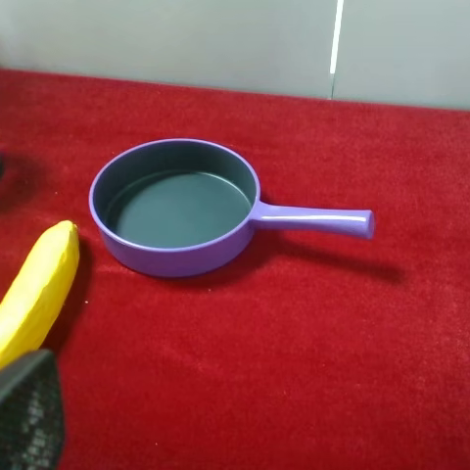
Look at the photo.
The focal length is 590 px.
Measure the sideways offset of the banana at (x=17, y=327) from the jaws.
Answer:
I'd say 17 cm to the left.
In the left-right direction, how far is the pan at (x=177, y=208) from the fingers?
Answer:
7 cm to the left.
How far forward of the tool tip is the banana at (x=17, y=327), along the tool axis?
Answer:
The banana at (x=17, y=327) is 26 cm ahead.
